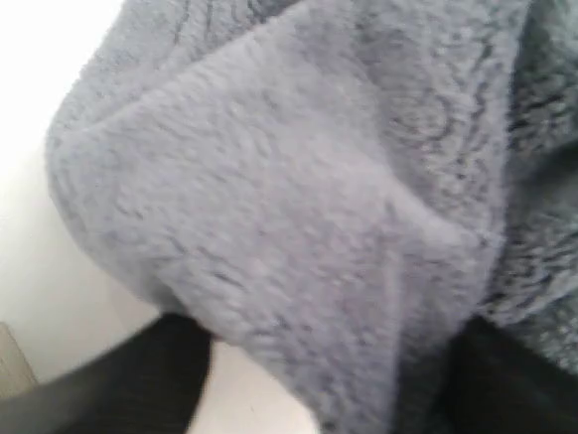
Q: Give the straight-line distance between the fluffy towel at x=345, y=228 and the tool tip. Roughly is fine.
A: ~4 cm
